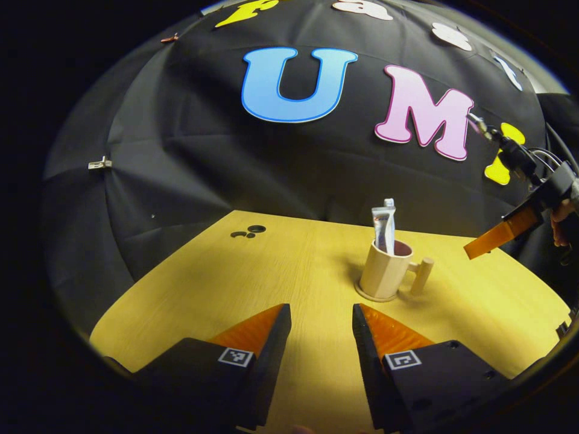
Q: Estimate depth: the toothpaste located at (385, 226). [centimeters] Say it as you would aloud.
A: twenty-nine centimetres
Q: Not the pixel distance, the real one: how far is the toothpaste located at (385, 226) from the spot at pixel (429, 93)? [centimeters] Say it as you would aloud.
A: fifty-two centimetres
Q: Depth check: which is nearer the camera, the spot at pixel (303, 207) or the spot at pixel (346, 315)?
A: the spot at pixel (346, 315)
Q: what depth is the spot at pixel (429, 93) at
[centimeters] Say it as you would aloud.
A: thirty-five centimetres
